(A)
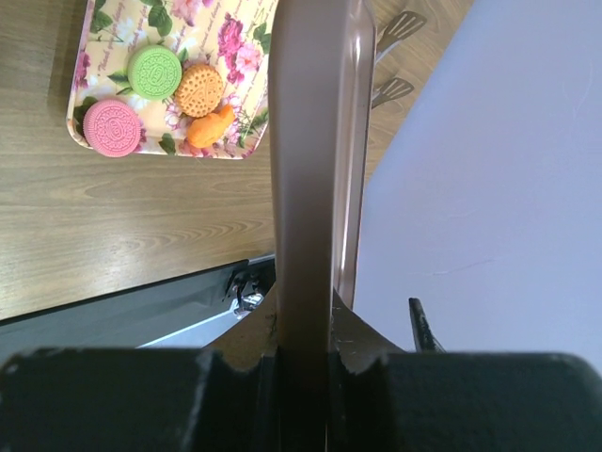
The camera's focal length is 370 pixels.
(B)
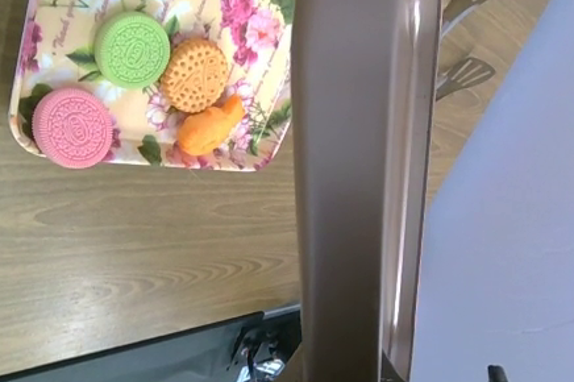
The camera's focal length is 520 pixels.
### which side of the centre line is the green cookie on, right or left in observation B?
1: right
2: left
2

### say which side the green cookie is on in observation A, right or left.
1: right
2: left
2

